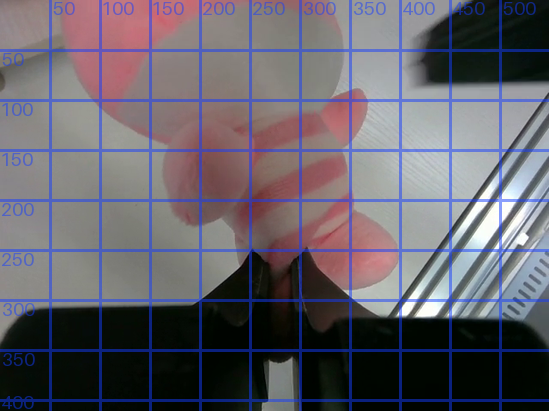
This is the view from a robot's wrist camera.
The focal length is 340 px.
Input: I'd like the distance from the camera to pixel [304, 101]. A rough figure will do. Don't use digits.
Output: Five inches.
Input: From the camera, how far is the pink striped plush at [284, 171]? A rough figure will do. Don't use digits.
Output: Five inches.
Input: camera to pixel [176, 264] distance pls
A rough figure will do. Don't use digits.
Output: Fourteen inches.
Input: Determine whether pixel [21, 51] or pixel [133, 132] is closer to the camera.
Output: Pixel [21, 51].
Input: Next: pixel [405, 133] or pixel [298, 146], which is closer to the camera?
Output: Pixel [298, 146].
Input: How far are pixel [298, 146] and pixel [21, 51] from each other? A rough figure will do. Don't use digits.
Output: Twelve inches.
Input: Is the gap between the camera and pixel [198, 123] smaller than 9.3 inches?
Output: Yes.
